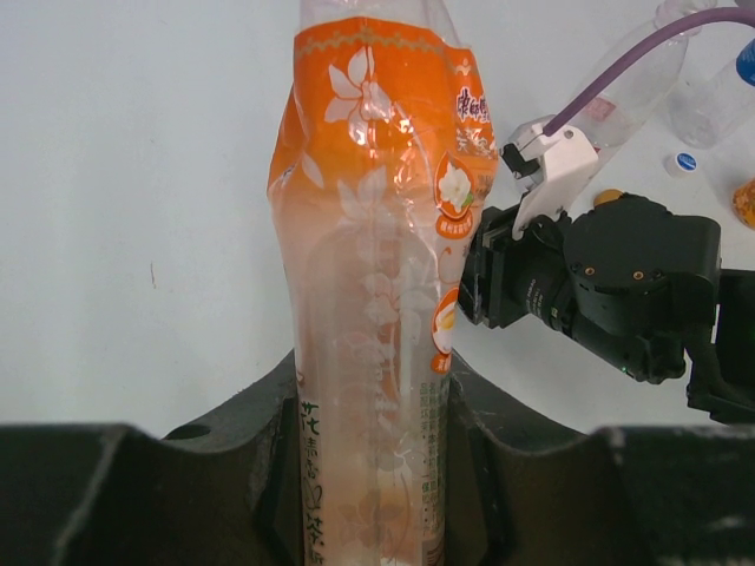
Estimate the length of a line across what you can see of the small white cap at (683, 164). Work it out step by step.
Actual span ~ 3.4 cm
Endpoints: (666, 170), (695, 160)
Span in the image = sqrt((695 - 666)**2 + (170 - 160)**2) = 31 px
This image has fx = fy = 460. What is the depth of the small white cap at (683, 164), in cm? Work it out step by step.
Depth = focal length * actual span / span in the image = 460 * 3.4 / 31 = 50.5 cm
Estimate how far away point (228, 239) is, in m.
0.427
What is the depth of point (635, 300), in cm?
22.3
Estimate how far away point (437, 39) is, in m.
0.090
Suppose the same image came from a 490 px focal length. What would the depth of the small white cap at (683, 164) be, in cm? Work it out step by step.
Depth = focal length * actual span / span in the image = 490 * 3.4 / 31 = 53.7 cm
